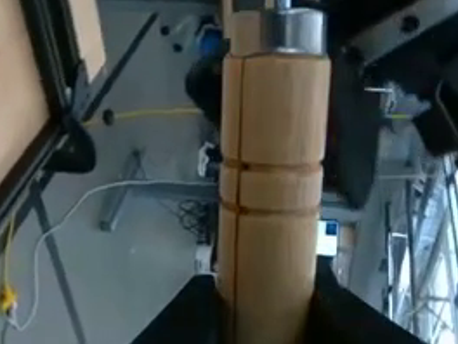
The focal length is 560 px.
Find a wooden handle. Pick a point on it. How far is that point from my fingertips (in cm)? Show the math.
Where the fingertips would meet: at (254, 296), depth ≈ 10.9 cm
Wooden handle: at (276, 84), depth ≈ 8.7 cm
Forward = object depth - fingertip depth = 8.7 - 10.9 = -2.2 cm
Right of the fingertips ≈ 0.1 cm
Down from the fingertips ≈ -3.7 cm
Distance = √(forward² + right² + down²) = √((-2.2)² + 0.1² + (-3.7)²) = 4.3 cm
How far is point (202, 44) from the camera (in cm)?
464.9
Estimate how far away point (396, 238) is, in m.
5.434
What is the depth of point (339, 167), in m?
0.146
